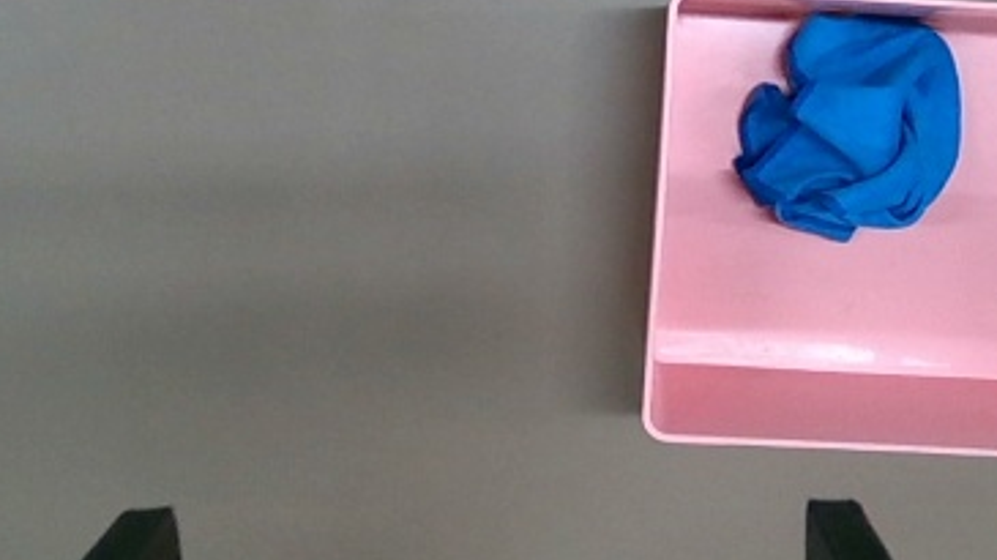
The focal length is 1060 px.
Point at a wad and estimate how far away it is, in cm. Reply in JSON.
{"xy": [856, 127], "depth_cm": 60.6}
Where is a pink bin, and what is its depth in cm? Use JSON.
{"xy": [941, 299], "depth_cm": 65.9}
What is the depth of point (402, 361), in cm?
66.5
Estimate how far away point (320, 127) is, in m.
0.648
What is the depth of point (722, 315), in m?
0.661
